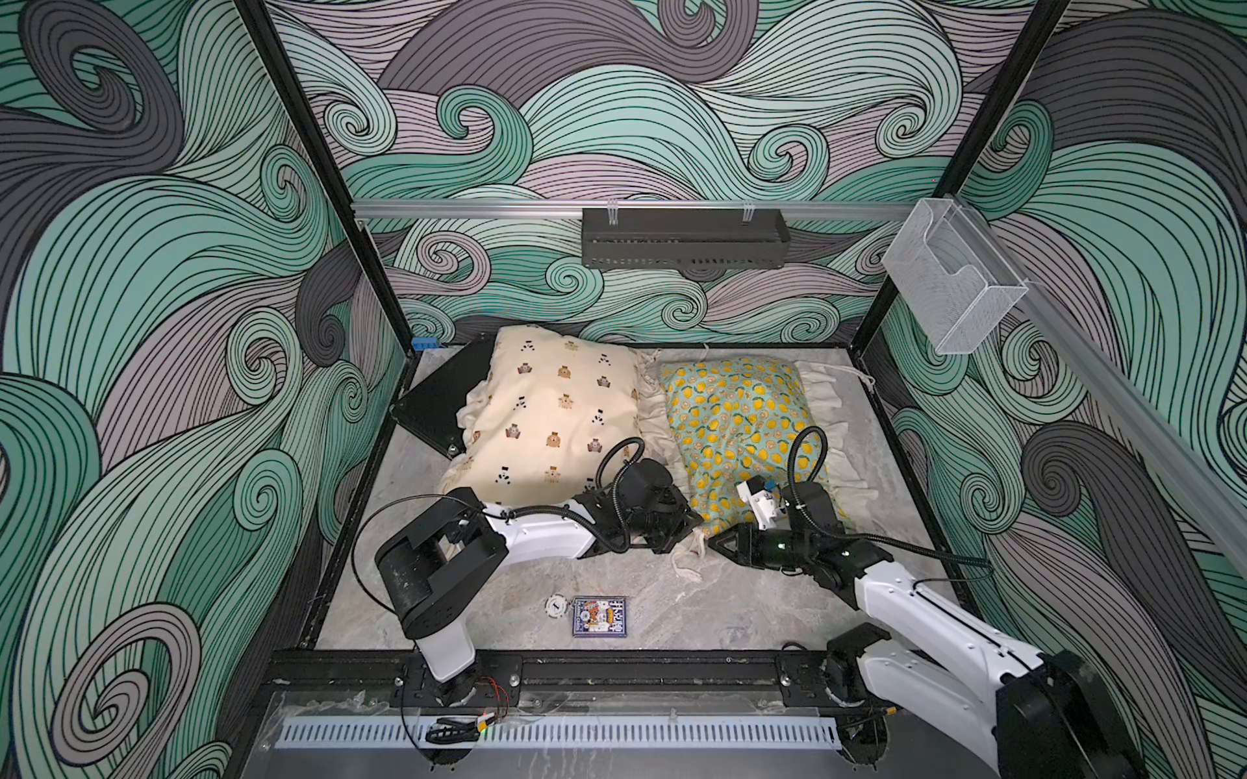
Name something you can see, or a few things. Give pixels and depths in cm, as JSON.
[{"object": "white slotted cable duct", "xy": [813, 732], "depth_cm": 71.0}, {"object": "black base rail", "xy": [500, 670], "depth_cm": 75.5}, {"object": "small round white token", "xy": [555, 605], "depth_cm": 82.4}, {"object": "playing card box", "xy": [592, 616], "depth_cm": 79.9}]
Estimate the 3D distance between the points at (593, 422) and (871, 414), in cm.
66.2
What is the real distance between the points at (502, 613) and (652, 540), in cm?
29.5
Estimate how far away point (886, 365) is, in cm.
116.8
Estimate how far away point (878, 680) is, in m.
0.62
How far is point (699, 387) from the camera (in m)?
1.02
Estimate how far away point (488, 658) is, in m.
0.77
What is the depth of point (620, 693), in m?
0.74
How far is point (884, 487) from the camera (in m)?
0.98
